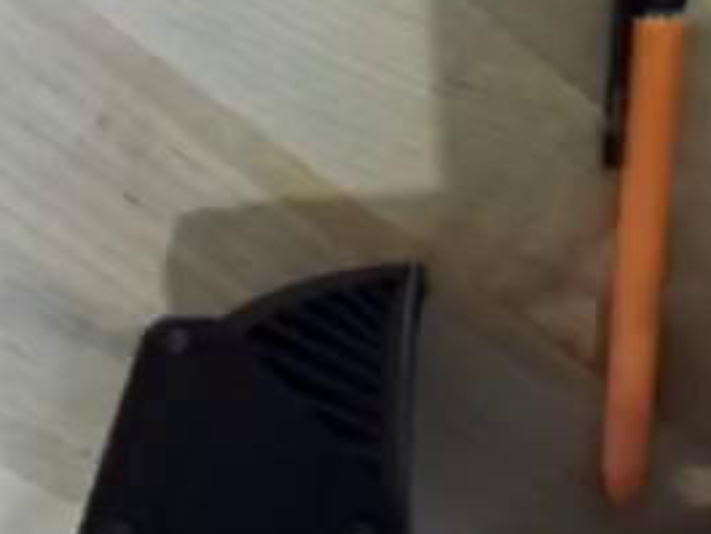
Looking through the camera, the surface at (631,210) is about 195 millimeters away.
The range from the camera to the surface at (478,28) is 186 millimeters.
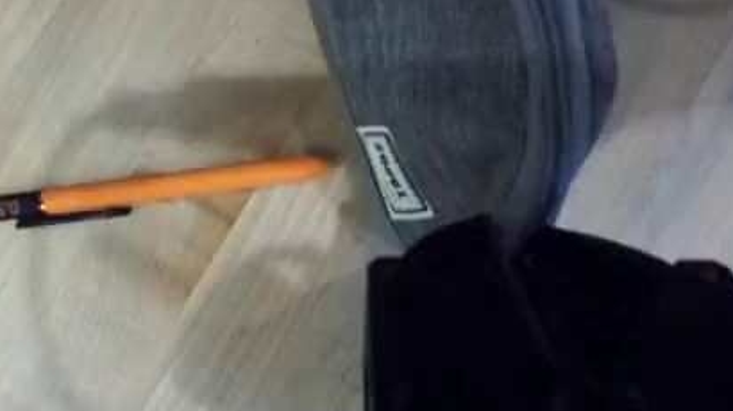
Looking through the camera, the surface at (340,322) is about 272 millimeters away.
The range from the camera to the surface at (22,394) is 262 millimeters.
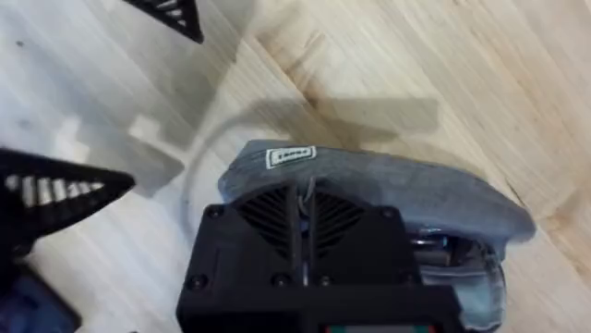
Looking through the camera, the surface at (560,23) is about 282 millimeters away.
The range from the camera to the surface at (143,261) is 307 millimeters.
